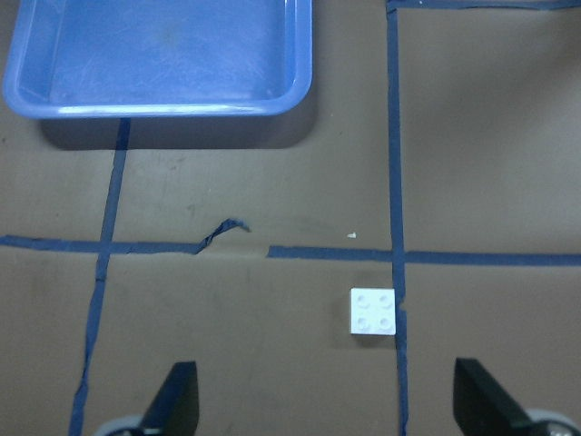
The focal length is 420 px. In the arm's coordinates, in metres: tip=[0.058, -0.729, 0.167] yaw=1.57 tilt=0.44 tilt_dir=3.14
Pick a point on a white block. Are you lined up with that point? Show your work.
White block: pixel (372, 303)
Where the gripper would land: (311, 367)
Error right in the picture ≈ 0.045 m
Error up in the picture ≈ 0.042 m
Picture right, in the arm's axes = (cos(yaw), sin(yaw)) = (cos(1.57), sin(1.57)) = (0.001, 1.000)
Picture up, in the arm's axes = (-sin(yaw), cos(yaw)) = (-1.000, 0.001)
Move = error right × picture right + error up × picture up = 0.045 × (0.001, 1.000) + 0.042 × (-1.000, 0.001) = (-0.042, 0.045) m
Goal = tip + move = (0.058, -0.729) + (-0.042, 0.045) = (0.016, -0.684) m
Distance to move = √((-0.042)² + 0.045²) = 0.062 m
Lined up (within 0.02 m)? 0.062 ≥ 0.02, so no
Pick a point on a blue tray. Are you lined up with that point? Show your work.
Blue tray: pixel (87, 58)
Where the gripper would land: (311, 367)
Error right in the picture ≈ -0.199 m
Error up in the picture ≈ 0.277 m
Picture right, in the arm's axes = (cos(yaw), sin(yaw)) = (cos(1.57), sin(1.57)) = (0.001, 1.000)
Picture up, in the arm's axes = (-sin(yaw), cos(yaw)) = (-1.000, 0.001)
Move = error right × picture right + error up × picture up = -0.199 × (0.001, 1.000) + 0.277 × (-1.000, 0.001) = (-0.277, -0.199) m
Goal = tip + move = (0.058, -0.729) + (-0.277, -0.199) = (-0.219, -0.928) m
Distance to move = √((-0.277)² + (-0.199)²) = 0.341 m
Lined up (within 0.02 m)? 0.341 ≥ 0.02, so no
